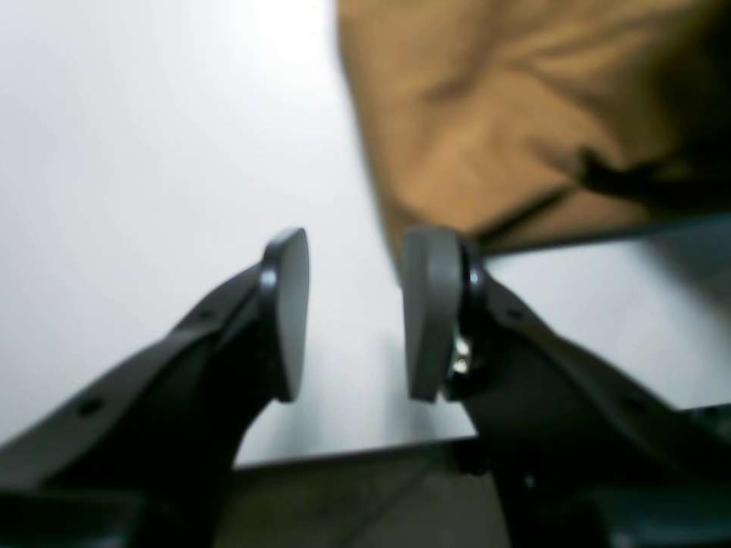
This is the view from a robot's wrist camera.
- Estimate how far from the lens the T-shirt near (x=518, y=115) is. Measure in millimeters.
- Approximately 181 mm.
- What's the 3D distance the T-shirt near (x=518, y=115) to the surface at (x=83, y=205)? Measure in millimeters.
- 191 mm or so.
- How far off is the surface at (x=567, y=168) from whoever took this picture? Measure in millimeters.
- The camera is 182 mm from the surface at (x=567, y=168).
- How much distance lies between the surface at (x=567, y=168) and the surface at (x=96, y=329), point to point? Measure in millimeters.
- It's about 221 mm.
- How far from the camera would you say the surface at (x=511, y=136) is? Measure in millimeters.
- Looks like 180 mm.
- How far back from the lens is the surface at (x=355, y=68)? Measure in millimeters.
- Depth: 172 mm.
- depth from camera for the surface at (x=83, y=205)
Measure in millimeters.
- Estimated at 176 mm.
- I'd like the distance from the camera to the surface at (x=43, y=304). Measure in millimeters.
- That's 181 mm.
